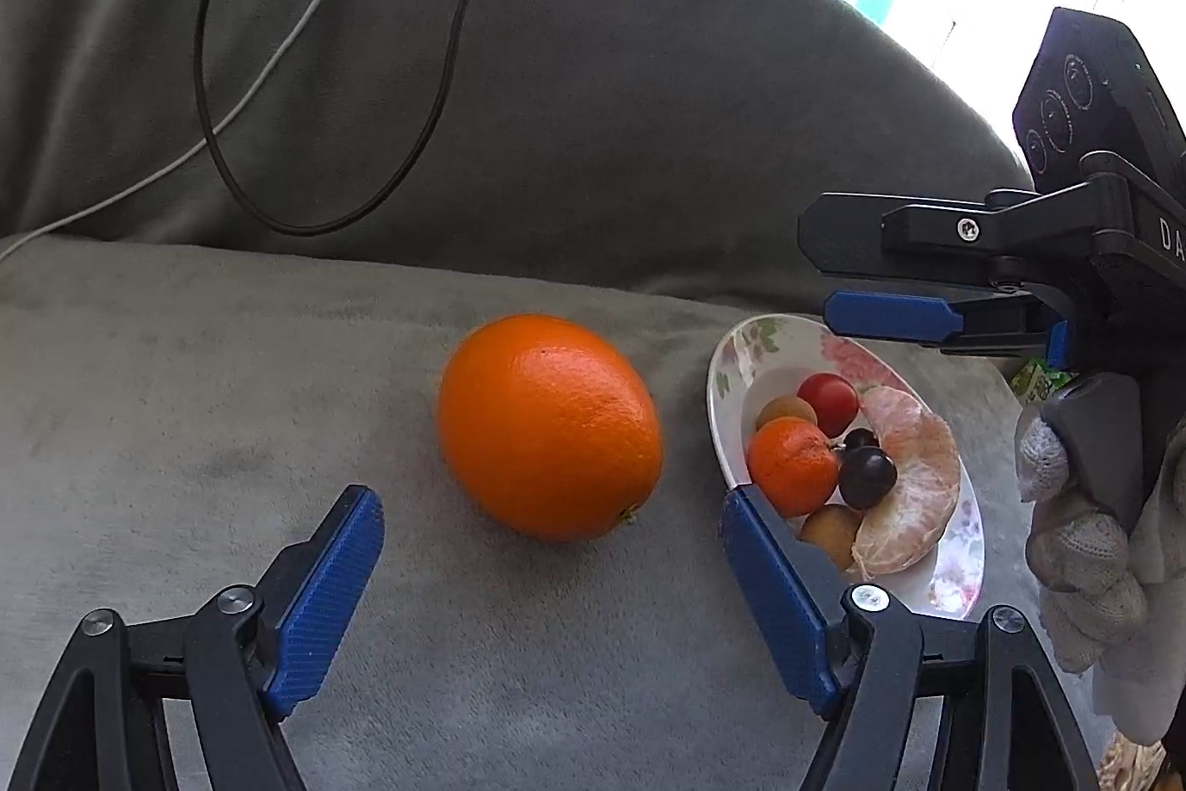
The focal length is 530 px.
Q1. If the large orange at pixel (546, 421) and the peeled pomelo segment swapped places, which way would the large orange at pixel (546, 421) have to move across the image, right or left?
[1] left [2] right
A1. 2

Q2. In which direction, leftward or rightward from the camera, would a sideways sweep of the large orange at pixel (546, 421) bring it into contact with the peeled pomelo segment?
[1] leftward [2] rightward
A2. 2

